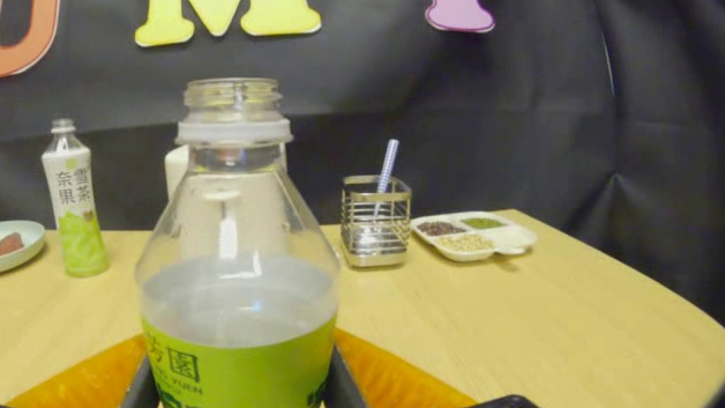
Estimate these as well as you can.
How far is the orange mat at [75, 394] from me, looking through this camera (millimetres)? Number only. 71
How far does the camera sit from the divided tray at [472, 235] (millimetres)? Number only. 515
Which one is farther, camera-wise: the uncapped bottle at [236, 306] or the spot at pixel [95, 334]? spot at pixel [95, 334]
